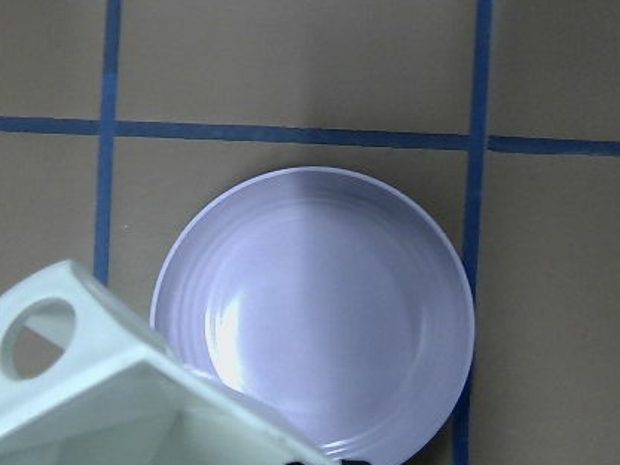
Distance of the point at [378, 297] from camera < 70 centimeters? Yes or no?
yes
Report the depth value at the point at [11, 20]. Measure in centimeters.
44.9 centimeters
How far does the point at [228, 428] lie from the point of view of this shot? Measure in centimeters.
18.6 centimeters
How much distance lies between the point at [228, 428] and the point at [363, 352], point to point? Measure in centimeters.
26.5 centimeters
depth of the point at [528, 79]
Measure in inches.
17.7 inches
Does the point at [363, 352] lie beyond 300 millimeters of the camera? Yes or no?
yes
